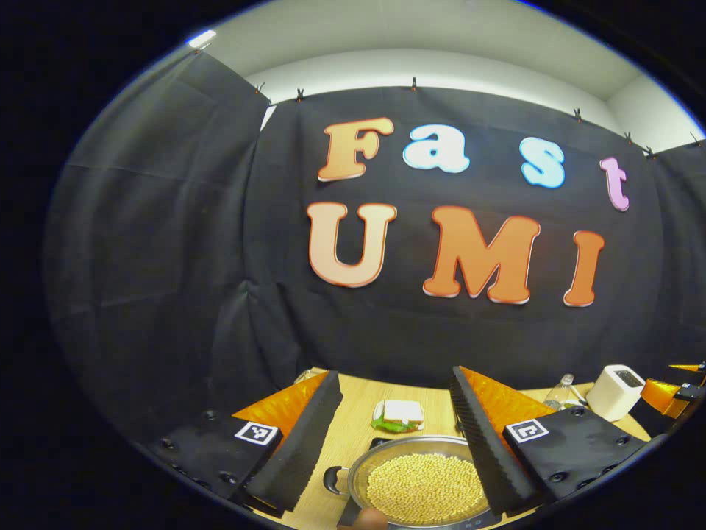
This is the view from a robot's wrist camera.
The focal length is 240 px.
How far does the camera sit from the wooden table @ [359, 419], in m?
0.491m
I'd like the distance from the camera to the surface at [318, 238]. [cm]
71.9cm
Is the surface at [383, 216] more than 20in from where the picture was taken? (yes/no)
Yes
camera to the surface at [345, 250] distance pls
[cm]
70.0cm
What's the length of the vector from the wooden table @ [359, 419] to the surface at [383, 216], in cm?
63.2cm
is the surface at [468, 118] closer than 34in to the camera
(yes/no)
Yes
